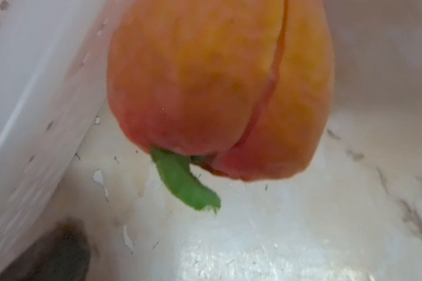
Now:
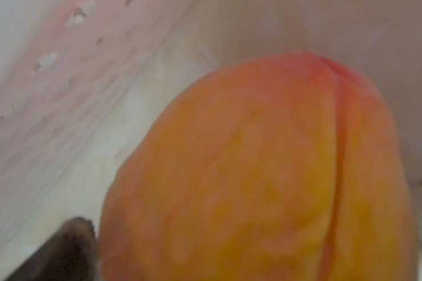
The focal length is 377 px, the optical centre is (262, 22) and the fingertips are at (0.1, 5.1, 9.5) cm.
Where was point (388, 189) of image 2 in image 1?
[316, 15]
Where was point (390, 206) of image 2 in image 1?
[317, 24]
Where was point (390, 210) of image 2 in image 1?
[317, 25]
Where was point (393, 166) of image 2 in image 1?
[318, 5]
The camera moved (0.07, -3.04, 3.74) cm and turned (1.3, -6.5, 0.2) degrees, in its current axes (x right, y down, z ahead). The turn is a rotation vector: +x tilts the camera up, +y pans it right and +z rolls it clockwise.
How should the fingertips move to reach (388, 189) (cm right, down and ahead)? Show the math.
Same point in image 1: (316, 15)
Lens distortion: small
With the camera's turn undone = (316, 15) rotated by (-1.3, 6.5, -0.2) degrees = (361, 23)
Parallax in y = 23 - 189 = -166 px
Pixels from centre = 23 - 22 = 1 px
Depth = (focal length * move down - pixels from centre * move ahead) / parallax = (377 * (-3.04) - 1 * 3.74) / (-166) = (-1146.08 - 3.74) / (-166) = -1149.82 / (-166) = 6.9 cm
Right of the camera ~ 2.3 cm
Down from the camera ~ 2.9 cm
From the fingertips = (right, down, depth) - fingertips = (2.3, 2.9, 6.9) - (0.1, 5.1, 9.5) = (2.2, -2.2, -2.6) cm
Would the fingertips close on that exact spot? no
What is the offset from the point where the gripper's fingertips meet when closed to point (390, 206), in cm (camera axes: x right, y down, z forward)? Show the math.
Same point in image 1: (317, 24)
Lens distortion: small
With the camera's turn undone = (317, 24) rotated by (-1.3, 6.5, -0.2) degrees = (362, 32)
Parallax in y = 32 - 206 = -174 px
Pixels from centre = 32 - 22 = 10 px
Depth = (focal length * move down - pixels from centre * move ahead) / parallax = (377 * (-3.04) - 10 * 3.74) / (-174) = (-1146.08 - 37.4) / (-174) = -1183.48 / (-174) = 6.8 cm
Right of the camera ~ 2.3 cm
Down from the camera ~ 3.1 cm
From the fingertips = (right, down, depth) - fingertips = (2.3, 3.1, 6.8) - (0.1, 5.1, 9.5) = (2.2, -2.0, -2.7) cm
Would the fingertips close on that exact spot? no
